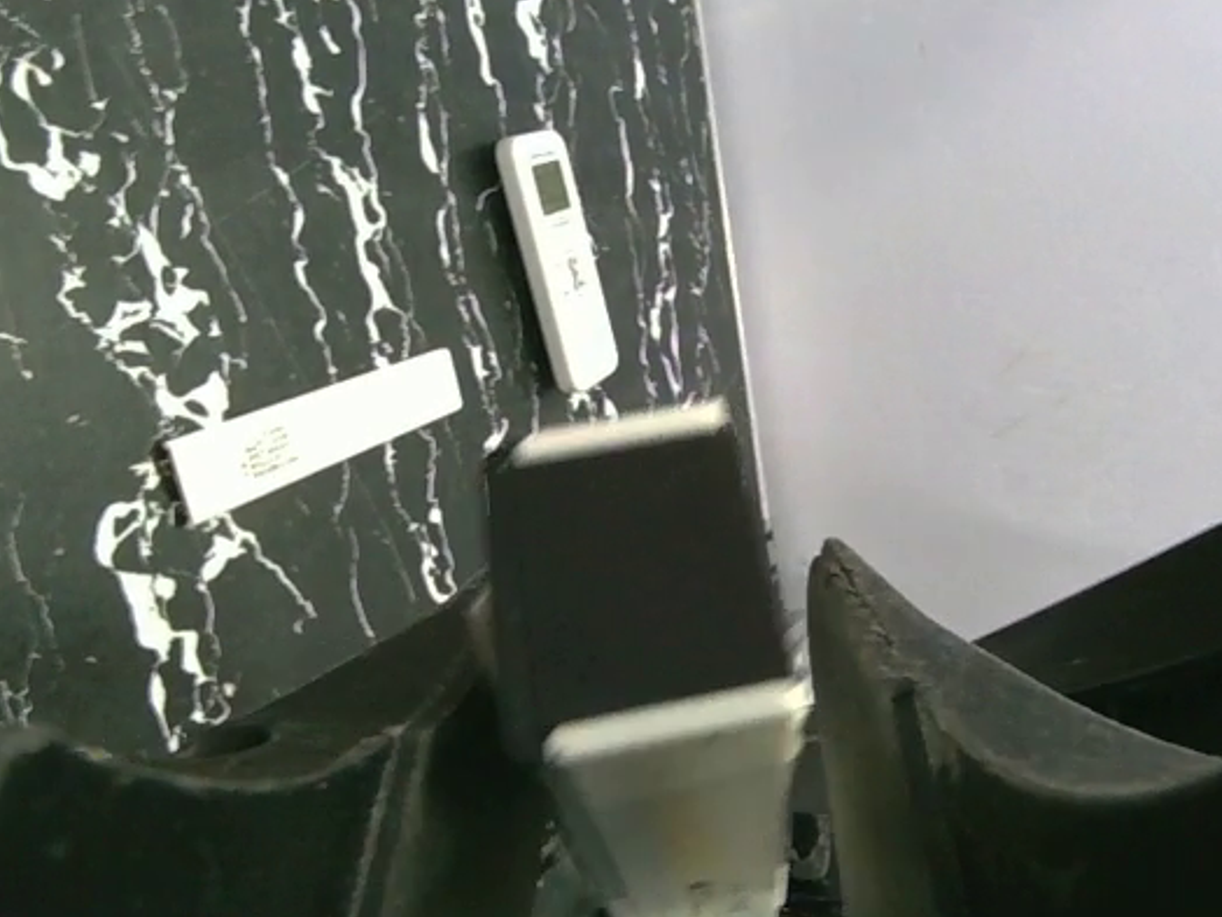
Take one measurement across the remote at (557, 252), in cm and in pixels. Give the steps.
Real size ≈ 13.0 cm
Edges: (526, 134), (592, 385)
Apparent size = sqrt((592 - 526)^2 + (385 - 134)^2) = 260 px
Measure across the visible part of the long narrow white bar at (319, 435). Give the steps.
Real size ≈ 2.8 cm
Edges: (305, 395), (330, 465)
Apparent size = sqrt((330 - 305)^2 + (465 - 395)^2) = 74 px
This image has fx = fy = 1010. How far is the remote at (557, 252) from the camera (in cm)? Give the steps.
Distance = focal length * real size / apparent size = 1010 * 13.0 / 260 = 50.5 cm
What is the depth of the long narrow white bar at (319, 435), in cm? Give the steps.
Distance = focal length * real size / apparent size = 1010 * 2.8 / 74 = 38.2 cm
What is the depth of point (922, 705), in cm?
8.4
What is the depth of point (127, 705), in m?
0.304
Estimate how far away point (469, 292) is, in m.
0.476
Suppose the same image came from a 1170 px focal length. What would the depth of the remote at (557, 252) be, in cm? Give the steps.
Distance = focal length * real size / apparent size = 1170 * 13.0 / 260 = 58.5 cm
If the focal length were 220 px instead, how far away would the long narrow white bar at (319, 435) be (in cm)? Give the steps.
Distance = focal length * real size / apparent size = 220 * 2.8 / 74 = 8.3 cm
